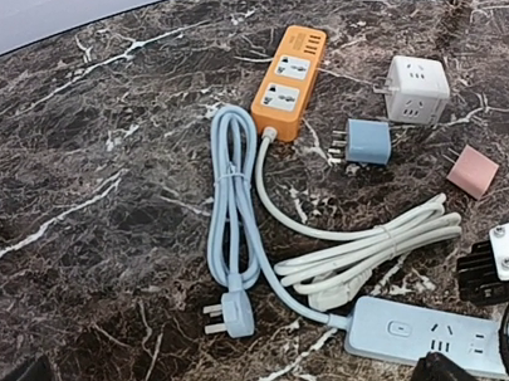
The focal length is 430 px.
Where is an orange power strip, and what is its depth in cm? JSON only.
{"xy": [289, 83], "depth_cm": 45.0}
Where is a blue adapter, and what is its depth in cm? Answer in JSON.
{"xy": [367, 141], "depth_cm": 40.6}
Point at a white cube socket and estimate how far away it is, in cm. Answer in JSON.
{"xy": [417, 91], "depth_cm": 41.0}
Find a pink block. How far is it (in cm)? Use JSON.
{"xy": [471, 172], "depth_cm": 38.0}
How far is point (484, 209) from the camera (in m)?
0.38
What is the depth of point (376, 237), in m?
0.34
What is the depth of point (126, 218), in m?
0.39
